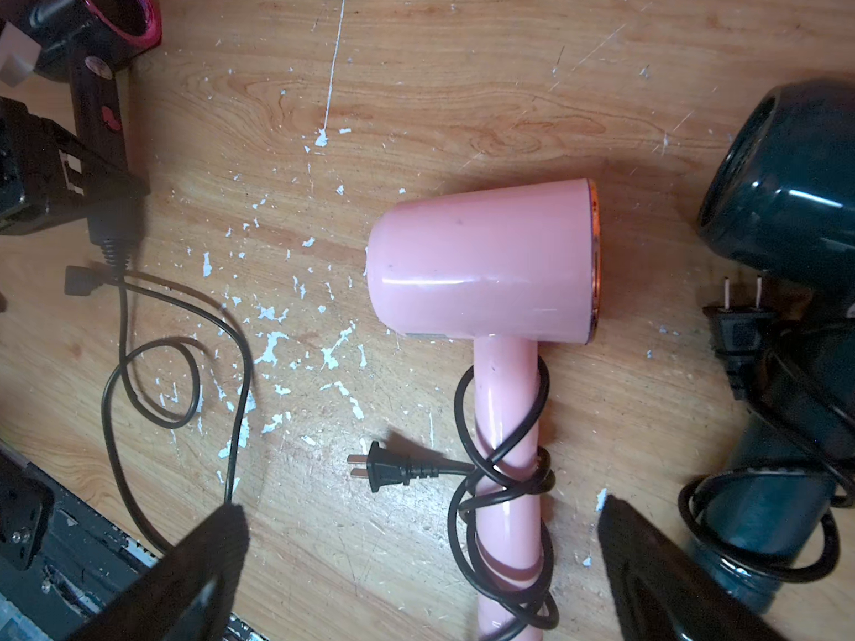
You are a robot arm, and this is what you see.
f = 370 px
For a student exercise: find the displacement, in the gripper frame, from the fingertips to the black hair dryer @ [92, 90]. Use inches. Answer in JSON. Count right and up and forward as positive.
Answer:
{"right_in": -11.7, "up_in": 4.1, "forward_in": 12.2}
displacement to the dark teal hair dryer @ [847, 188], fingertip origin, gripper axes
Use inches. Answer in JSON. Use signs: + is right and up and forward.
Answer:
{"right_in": 6.0, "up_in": 2.5, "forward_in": 3.1}
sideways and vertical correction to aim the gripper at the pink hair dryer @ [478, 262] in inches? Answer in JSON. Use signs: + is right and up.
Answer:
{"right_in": 0.9, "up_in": 1.2}
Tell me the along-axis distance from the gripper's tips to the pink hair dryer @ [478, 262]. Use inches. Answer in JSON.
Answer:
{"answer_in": 3.9}
